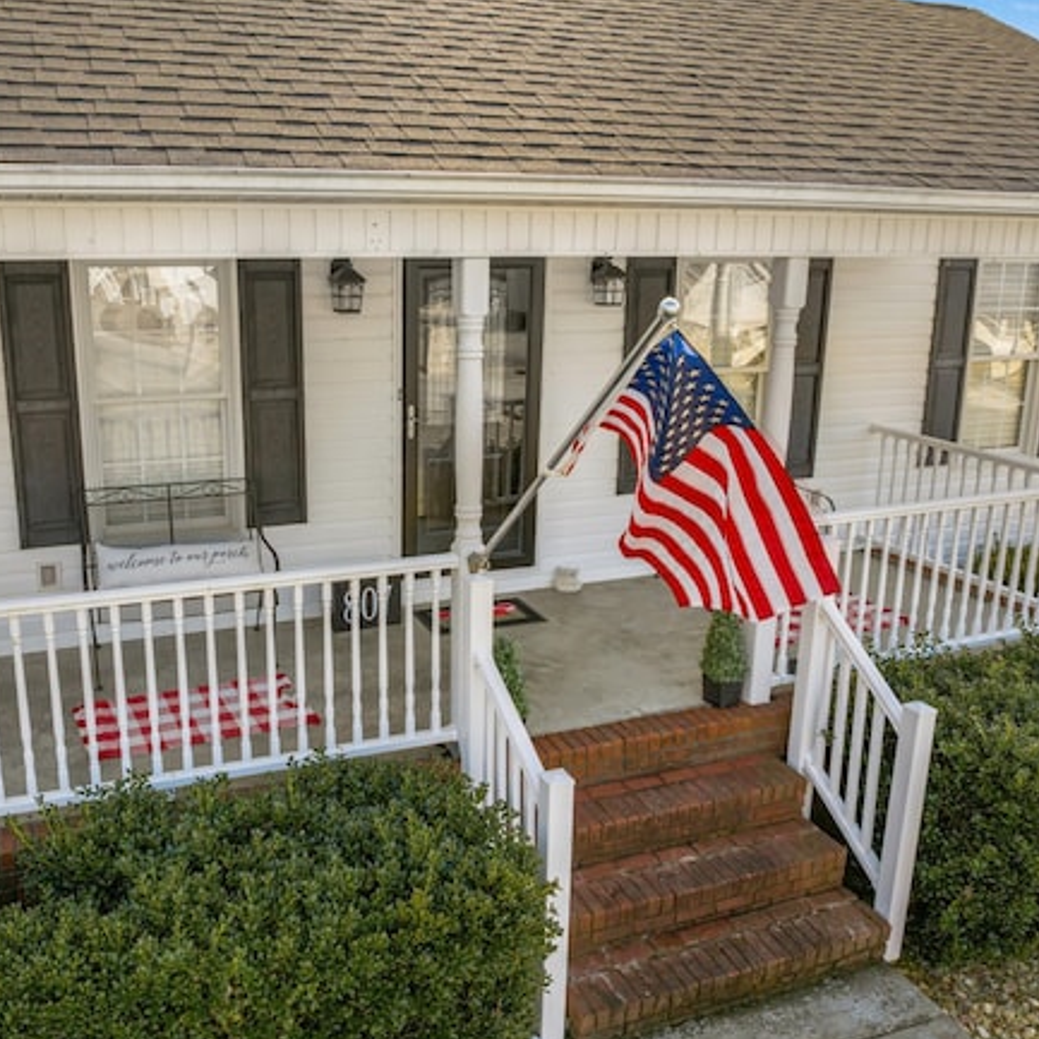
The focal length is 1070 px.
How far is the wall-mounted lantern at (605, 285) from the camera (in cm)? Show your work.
Opposite edges: (607, 256), (607, 307)
Physical size ~ 30.6 cm
Apparent size = 307 - 256 = 51 px
Distance from the camera = focal length * physical size / apparent size = 1070 * 30.6 / 51 = 642.0 cm
